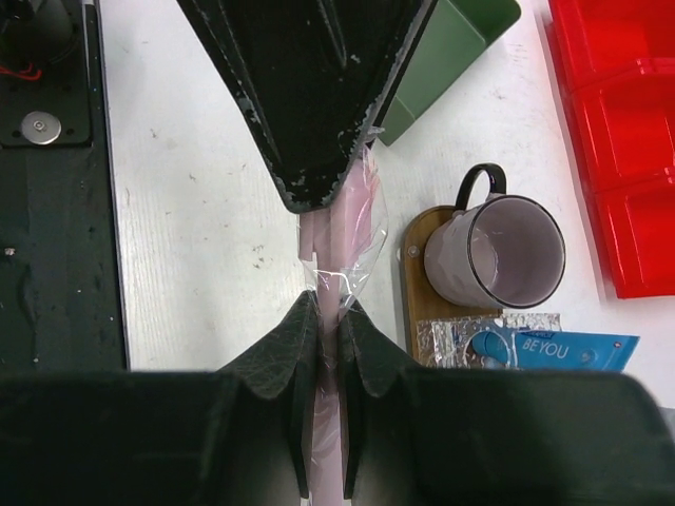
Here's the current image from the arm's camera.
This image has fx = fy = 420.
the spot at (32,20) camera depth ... 12.1 inches
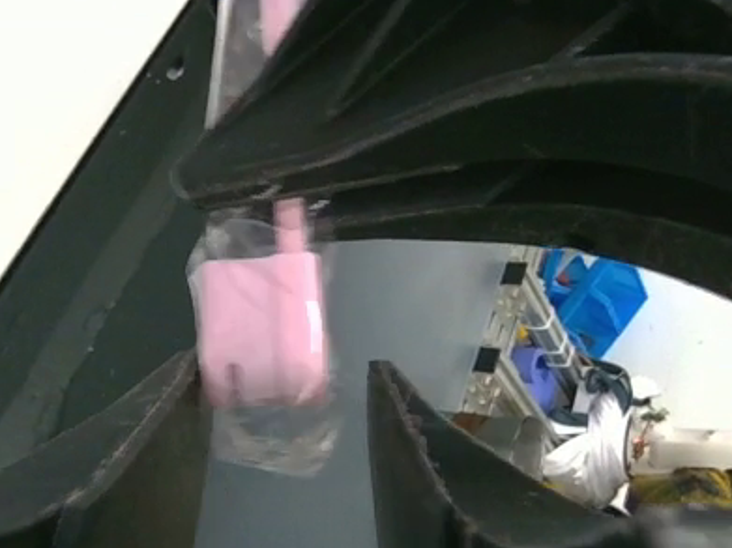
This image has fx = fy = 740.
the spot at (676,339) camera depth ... 91.5 inches
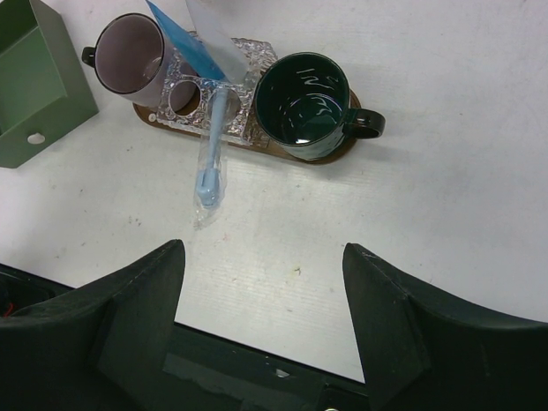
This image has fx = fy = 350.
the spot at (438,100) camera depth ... 15.3 inches
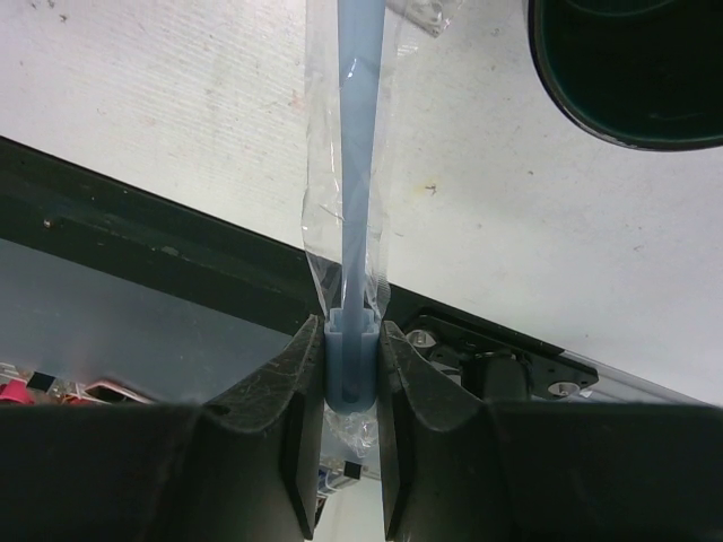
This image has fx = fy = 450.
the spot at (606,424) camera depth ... 1.3 inches
